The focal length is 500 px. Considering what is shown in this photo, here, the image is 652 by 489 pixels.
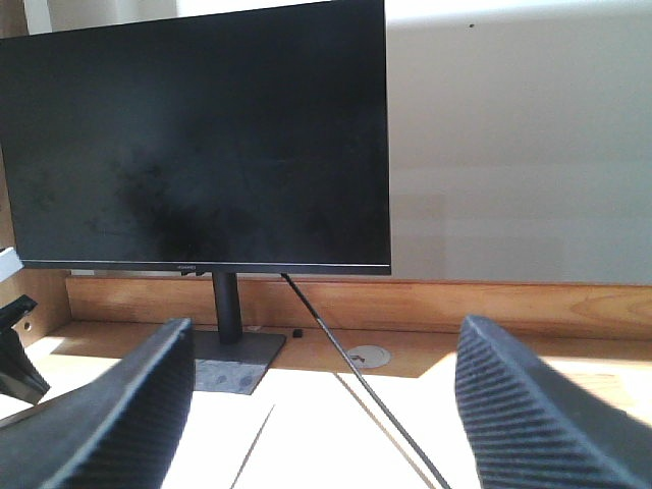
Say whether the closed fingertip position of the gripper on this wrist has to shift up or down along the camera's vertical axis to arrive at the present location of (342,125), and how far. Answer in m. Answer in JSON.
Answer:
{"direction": "up", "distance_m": 0.151}

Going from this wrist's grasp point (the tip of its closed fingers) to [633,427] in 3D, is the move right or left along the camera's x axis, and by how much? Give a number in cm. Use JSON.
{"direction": "right", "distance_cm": 4.6}

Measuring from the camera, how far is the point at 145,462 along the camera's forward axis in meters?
0.082

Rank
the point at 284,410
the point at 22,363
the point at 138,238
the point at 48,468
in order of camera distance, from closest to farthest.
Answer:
the point at 48,468 < the point at 22,363 < the point at 284,410 < the point at 138,238

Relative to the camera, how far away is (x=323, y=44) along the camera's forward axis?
1.849 feet

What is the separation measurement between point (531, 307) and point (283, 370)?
0.377 meters

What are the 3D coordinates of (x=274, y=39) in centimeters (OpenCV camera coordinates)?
(-5.7, -21.8, 57.5)

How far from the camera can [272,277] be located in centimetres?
82.0

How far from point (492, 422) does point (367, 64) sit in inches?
20.09

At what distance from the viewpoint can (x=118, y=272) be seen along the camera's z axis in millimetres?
904

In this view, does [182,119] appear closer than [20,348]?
No

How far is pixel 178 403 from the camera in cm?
9.8

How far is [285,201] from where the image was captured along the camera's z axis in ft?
2.046

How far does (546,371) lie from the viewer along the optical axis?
0.306 ft

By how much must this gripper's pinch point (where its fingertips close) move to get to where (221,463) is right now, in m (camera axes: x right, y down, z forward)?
(-0.102, 0.201, 0.383)

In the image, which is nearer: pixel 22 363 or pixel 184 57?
pixel 22 363

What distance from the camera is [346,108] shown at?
57.5cm

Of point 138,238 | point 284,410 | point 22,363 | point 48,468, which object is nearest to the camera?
point 48,468

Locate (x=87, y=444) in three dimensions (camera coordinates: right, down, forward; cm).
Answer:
(-3.2, 2.9, 6.8)

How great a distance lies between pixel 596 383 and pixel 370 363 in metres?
0.281

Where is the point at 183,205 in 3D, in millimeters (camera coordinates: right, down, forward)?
(-185, -33, 665)

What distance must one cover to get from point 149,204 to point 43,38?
0.801 ft

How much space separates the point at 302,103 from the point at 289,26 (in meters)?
0.084

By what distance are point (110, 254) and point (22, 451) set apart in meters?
0.695

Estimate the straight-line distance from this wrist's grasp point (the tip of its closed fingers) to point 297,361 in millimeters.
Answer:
615

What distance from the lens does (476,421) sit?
106mm

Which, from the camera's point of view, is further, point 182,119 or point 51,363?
point 51,363
